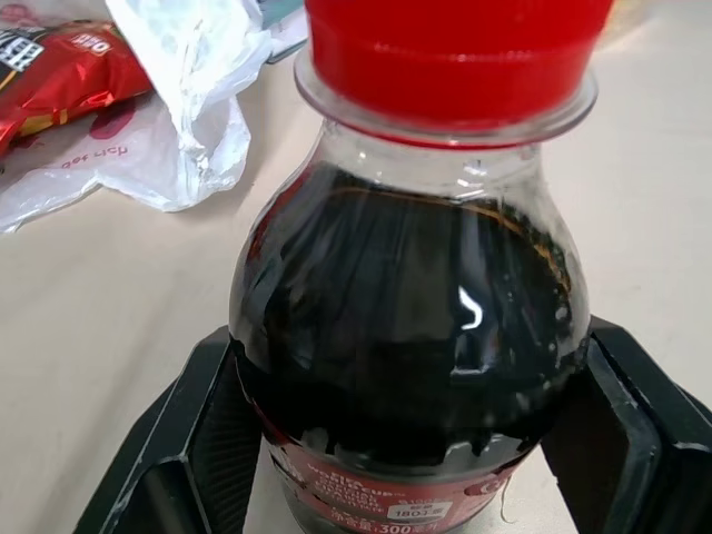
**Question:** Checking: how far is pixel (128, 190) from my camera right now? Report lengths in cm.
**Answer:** 21.5 centimeters

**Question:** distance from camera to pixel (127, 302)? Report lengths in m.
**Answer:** 0.173 meters

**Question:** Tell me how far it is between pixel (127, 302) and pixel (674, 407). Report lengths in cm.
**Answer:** 17.5 centimeters

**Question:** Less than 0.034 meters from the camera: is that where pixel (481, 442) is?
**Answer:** no

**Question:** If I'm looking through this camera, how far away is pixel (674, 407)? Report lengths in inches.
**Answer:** 2.4 inches

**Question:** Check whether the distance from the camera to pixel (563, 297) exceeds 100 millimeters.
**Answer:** no

